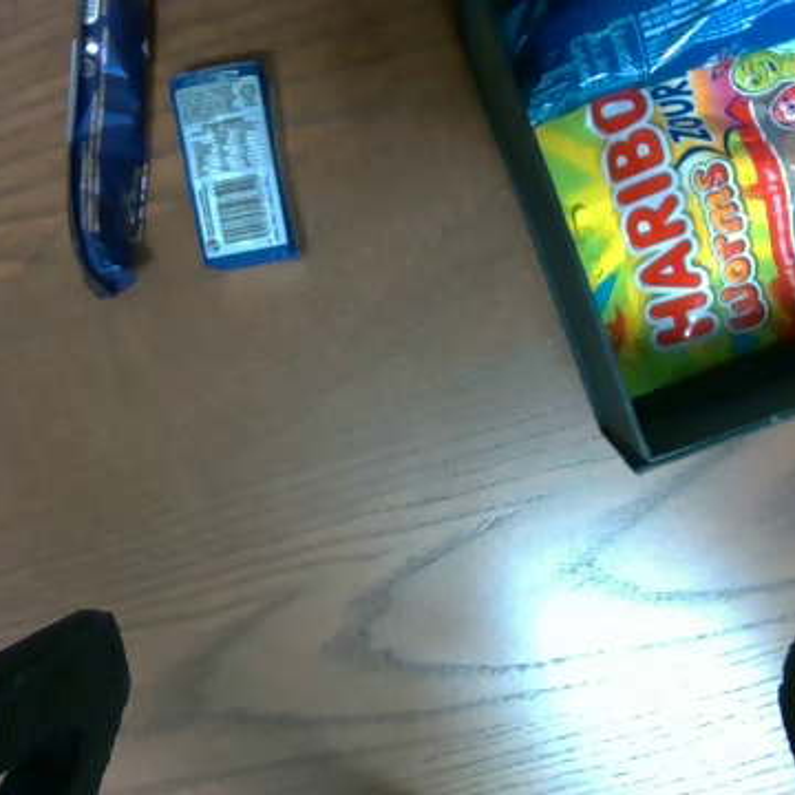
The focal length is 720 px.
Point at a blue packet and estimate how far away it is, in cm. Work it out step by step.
Pixel: (111, 78)
Edges: (70, 147), (149, 149)
Apparent size = sqrt((149 - 70)**2 + (149 - 147)**2) = 79 px
Real size ~ 3.1 cm
Distance from the camera = focal length * real size / apparent size = 720 * 3.1 / 79 = 28.3 cm
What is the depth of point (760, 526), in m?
0.313
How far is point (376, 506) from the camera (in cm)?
32.4
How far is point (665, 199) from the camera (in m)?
0.280
